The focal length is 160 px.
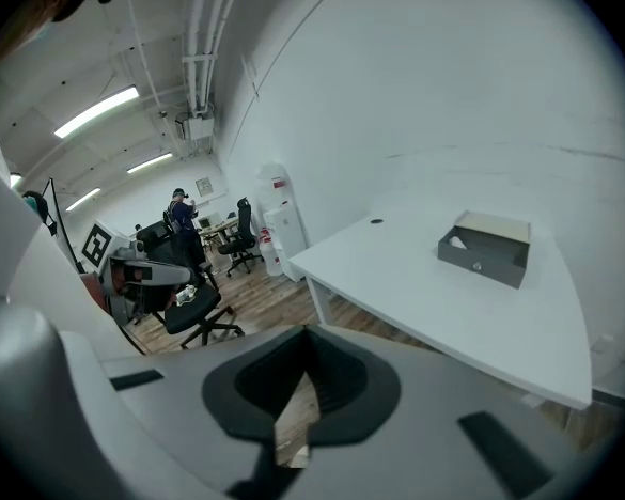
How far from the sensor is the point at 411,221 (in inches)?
26.55

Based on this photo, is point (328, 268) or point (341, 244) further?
point (341, 244)

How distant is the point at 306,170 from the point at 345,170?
43.8cm

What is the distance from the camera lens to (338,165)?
97.6 centimetres

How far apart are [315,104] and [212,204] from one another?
4849 mm

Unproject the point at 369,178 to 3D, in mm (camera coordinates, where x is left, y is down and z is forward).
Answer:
(-323, -401, 848)

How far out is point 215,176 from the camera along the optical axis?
4387 millimetres

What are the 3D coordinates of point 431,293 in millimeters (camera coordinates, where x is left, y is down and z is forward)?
(-268, 98, 316)

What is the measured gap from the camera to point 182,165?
376.3cm

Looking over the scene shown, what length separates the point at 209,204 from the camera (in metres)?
4.443

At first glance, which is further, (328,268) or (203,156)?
(203,156)

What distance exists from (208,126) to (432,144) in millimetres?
3906

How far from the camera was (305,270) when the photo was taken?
56.7 centimetres

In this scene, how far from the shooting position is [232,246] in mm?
2392

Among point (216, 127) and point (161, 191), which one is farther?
point (161, 191)

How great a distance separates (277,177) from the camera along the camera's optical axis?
4.937 feet

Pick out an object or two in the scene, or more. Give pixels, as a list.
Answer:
- person (181, 216)
- box (484, 248)

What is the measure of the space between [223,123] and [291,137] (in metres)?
2.583
